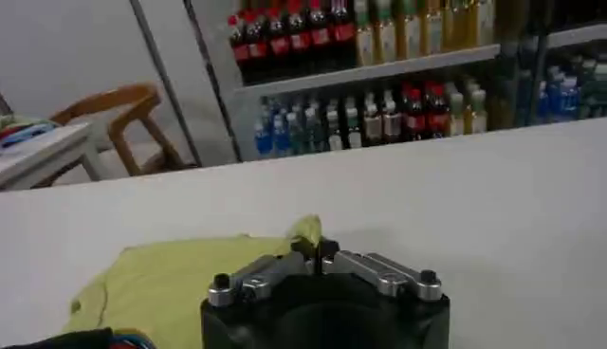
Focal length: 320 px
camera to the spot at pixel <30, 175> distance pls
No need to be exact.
77 cm
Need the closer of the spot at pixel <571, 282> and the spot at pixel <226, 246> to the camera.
the spot at pixel <571, 282>
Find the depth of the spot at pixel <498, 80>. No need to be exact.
103 cm
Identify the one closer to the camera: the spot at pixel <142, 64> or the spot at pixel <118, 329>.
the spot at pixel <118, 329>
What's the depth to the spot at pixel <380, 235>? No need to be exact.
28 cm
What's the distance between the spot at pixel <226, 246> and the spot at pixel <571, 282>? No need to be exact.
28 cm
